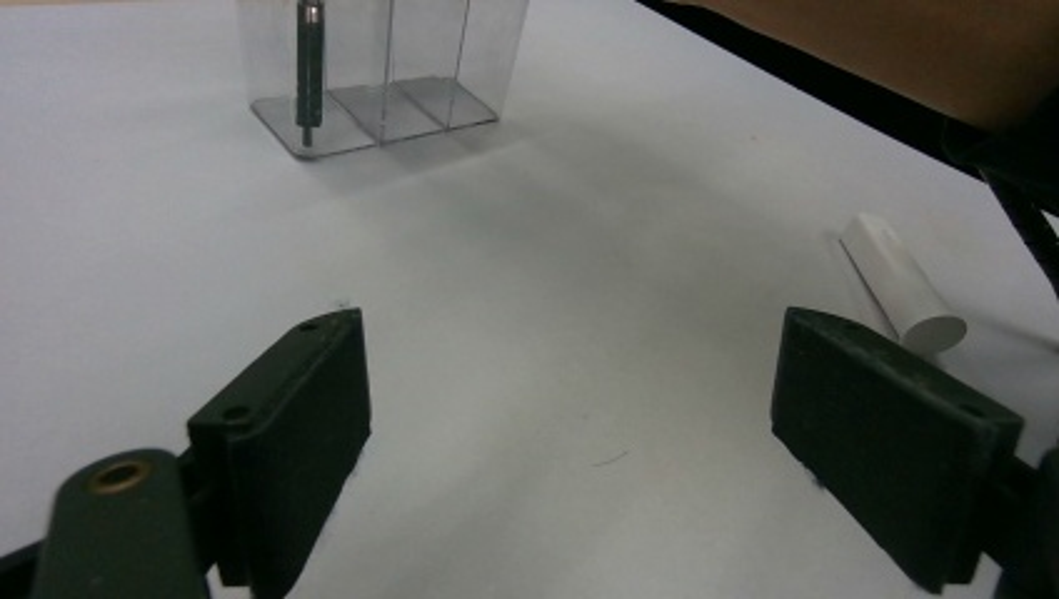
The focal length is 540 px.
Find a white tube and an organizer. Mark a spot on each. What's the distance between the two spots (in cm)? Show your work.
White tube: at (932, 330), depth ≈ 25.1 cm
Organizer: at (375, 71), depth ≈ 24.3 cm
Gap across the image ≈ 28.3 cm
Depth gap = 25.1 - 24.3 = 0.8 cm
Straight-line distance = sqrt(gap across the image^2 + depth gap^2) = sqrt(28.3^2 + 0.8^2) = 28.3 cm
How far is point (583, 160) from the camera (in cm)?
31.8
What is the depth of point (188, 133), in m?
0.247
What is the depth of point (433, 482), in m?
0.161
